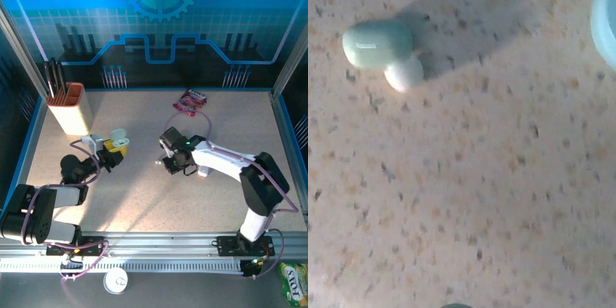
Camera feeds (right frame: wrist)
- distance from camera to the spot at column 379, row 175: 14.6cm.
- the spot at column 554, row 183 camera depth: 14.4cm.
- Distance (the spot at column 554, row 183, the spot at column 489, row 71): 4.3cm.
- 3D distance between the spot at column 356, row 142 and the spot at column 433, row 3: 5.2cm.
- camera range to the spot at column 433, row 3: 14.3cm.
